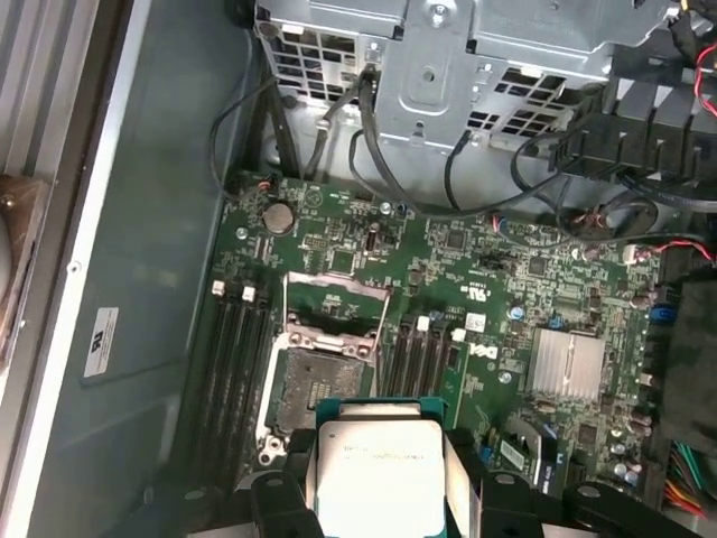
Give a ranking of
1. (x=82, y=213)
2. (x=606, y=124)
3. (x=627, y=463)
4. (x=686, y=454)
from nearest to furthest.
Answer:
(x=82, y=213) < (x=606, y=124) < (x=686, y=454) < (x=627, y=463)

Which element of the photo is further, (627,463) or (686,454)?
(627,463)

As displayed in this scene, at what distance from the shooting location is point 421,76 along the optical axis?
9.07 inches

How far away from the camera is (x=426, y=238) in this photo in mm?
307

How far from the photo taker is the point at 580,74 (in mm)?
235

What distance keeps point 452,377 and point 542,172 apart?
16.4 cm

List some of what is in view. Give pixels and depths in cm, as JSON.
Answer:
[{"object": "cpu cover", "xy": [337, 281], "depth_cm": 30.5}]

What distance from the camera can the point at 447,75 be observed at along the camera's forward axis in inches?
9.08

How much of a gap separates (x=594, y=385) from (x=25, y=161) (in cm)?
43.9

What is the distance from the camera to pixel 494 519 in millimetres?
93

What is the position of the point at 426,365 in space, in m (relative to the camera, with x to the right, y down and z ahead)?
(0.047, 0.061, 0.294)

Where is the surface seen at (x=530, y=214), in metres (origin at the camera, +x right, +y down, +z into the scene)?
(0.126, -0.043, 0.320)

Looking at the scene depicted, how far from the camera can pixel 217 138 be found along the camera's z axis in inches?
11.02

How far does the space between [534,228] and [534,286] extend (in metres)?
0.04

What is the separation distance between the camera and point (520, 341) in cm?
30.1

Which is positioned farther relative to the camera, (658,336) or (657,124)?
(658,336)

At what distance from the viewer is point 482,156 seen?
1.064 feet

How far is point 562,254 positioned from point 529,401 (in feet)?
0.34
